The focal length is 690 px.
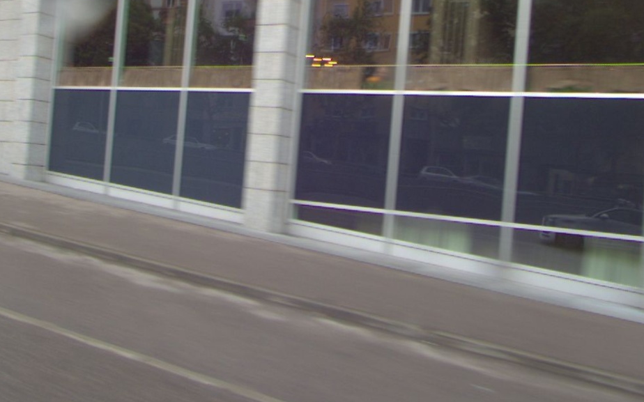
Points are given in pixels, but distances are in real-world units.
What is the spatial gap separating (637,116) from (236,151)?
6.74 meters

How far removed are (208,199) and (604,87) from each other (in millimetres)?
7138

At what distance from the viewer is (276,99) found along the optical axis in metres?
11.9

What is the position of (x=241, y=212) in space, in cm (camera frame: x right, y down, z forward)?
(-152, 20, 1284)

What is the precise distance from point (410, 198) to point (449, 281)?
2.22 meters

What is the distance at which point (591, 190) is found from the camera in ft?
33.3

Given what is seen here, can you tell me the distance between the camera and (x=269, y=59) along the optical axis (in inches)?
471

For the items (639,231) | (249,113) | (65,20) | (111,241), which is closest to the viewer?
(111,241)

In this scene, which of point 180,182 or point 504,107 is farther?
point 180,182

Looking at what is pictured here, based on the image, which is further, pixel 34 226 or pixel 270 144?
pixel 270 144

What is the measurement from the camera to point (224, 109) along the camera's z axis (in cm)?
1305

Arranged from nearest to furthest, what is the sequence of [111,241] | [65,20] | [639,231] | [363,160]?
1. [111,241]
2. [639,231]
3. [363,160]
4. [65,20]

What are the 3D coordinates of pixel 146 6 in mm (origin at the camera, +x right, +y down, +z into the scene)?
(-4590, -4871, 17460)

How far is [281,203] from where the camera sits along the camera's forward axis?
12.2 m

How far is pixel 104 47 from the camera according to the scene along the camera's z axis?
2303cm

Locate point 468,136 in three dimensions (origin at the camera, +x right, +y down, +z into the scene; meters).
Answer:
(2.28, -0.98, 10.97)

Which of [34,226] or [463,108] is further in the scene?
[463,108]

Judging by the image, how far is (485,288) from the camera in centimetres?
946

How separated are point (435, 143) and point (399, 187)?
91 cm

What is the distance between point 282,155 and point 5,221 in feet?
15.5

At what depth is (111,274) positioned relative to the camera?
7.86 m

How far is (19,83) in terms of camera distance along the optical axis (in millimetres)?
14931

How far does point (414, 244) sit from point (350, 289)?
11.3 feet
